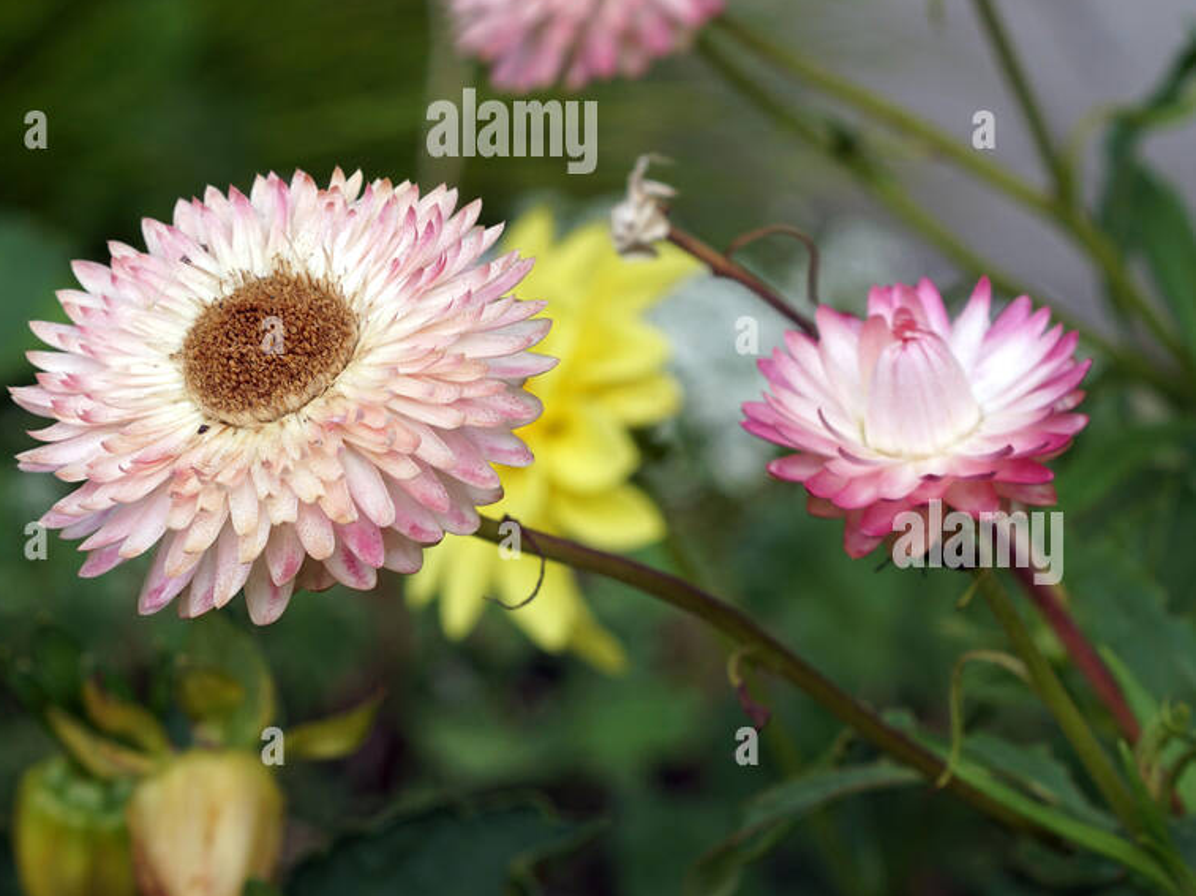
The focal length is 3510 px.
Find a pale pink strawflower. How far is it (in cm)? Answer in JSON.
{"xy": [285, 389], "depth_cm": 38.2}
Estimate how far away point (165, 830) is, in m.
0.43
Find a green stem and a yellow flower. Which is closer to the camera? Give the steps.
Green stem: at (820, 689), depth ≈ 40.9 cm
Yellow flower: at (571, 441), depth ≈ 52.6 cm
Comparison: 40.9 < 52.6
Answer: green stem
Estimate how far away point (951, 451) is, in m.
0.38
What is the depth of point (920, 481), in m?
0.38
